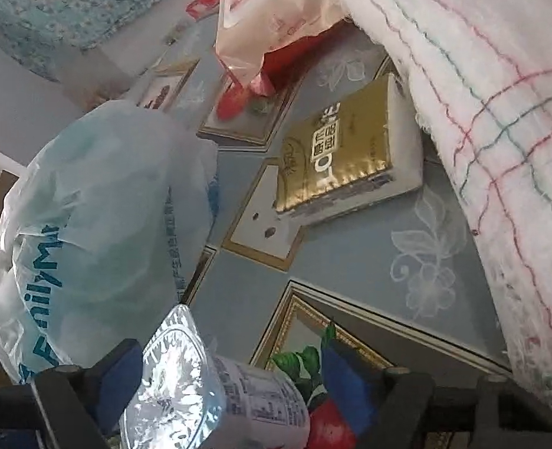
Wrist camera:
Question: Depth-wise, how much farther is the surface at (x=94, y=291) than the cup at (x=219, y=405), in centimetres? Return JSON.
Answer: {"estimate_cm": 13.5}

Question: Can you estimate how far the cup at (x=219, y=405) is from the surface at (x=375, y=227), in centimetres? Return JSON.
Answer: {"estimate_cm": 11.8}

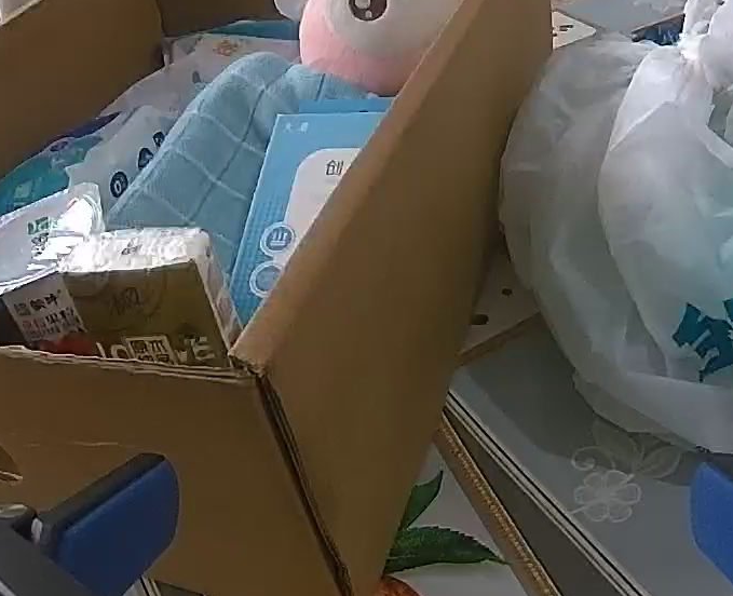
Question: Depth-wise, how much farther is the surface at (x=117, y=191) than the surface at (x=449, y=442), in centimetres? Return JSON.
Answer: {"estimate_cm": 9.2}

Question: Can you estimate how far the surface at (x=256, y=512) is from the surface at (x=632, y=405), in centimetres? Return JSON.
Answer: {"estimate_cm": 13.0}

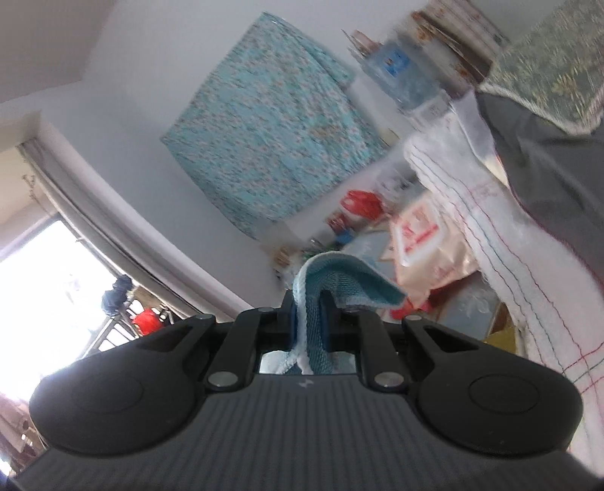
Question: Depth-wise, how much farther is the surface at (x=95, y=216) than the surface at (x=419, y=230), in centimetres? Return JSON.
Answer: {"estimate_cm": 120.0}

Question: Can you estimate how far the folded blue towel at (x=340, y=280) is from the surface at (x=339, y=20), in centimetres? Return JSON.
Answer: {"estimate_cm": 175.3}

